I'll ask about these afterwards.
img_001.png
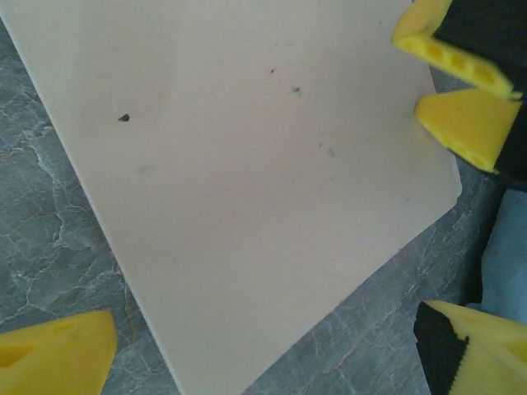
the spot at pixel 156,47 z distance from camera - 14.1 centimetres
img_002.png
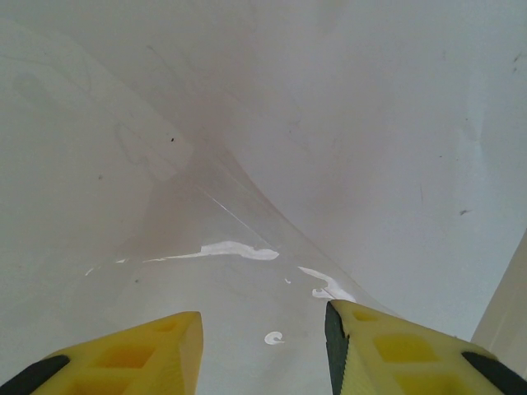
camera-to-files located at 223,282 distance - 12.5 centimetres
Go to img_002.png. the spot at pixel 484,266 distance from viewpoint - 14.3 centimetres
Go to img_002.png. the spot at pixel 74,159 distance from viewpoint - 10.4 centimetres
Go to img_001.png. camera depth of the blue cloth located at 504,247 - 23.8 centimetres
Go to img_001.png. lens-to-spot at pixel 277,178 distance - 16.9 centimetres
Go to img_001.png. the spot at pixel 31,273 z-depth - 11.9 centimetres
